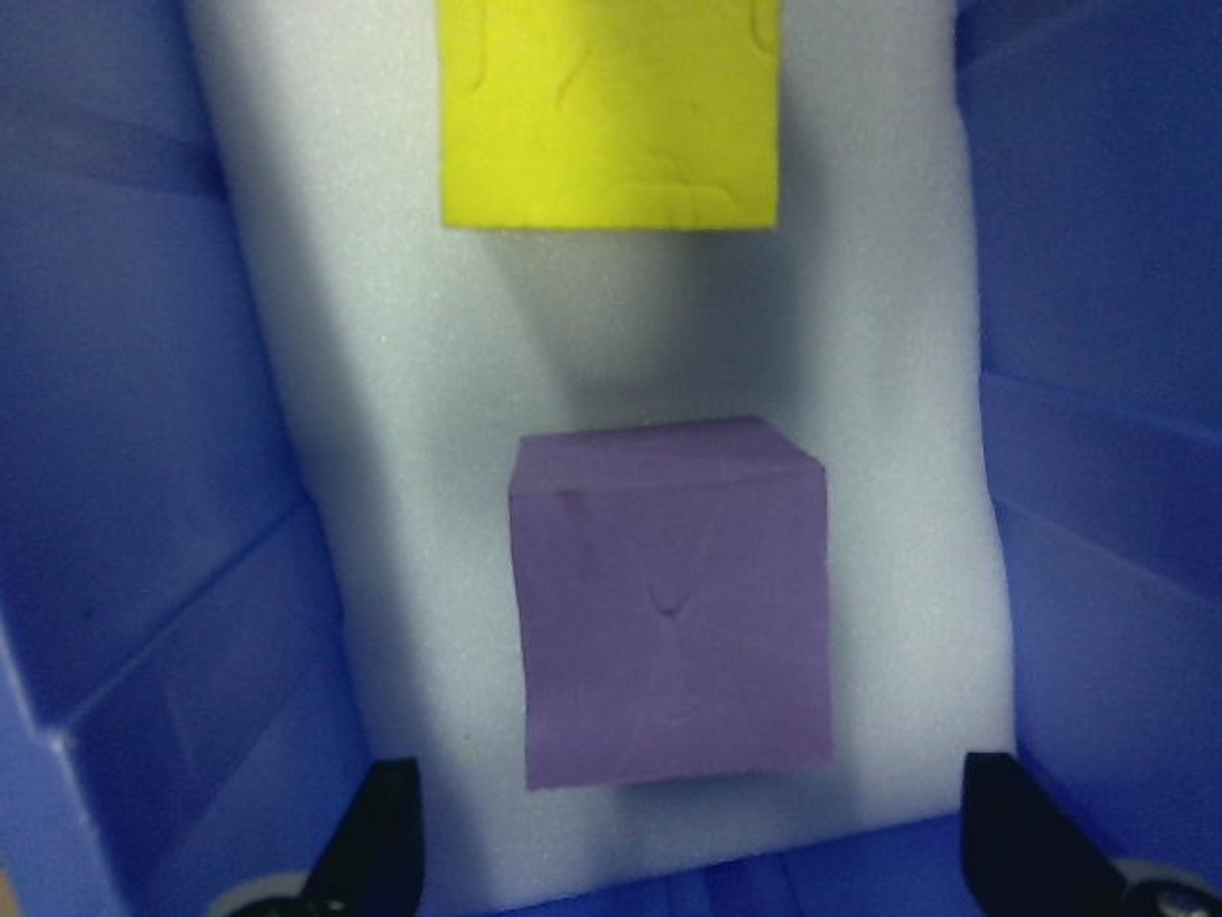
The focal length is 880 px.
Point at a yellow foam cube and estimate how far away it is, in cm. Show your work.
Location: (608, 111)
Opposite edges: (442, 115), (778, 115)
Size in the image = 778 − 442 = 336 px
Actual size ≈ 5.6 cm
Distance from the camera = focal length × actual size ÷ size in the image = 880 × 5.6 ÷ 336 = 14.7 cm
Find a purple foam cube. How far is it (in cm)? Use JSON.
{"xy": [671, 602], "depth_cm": 16.5}
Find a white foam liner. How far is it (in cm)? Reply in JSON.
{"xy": [306, 287], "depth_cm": 21.3}
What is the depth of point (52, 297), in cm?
14.0
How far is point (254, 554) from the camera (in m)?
0.189
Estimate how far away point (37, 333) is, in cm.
13.5
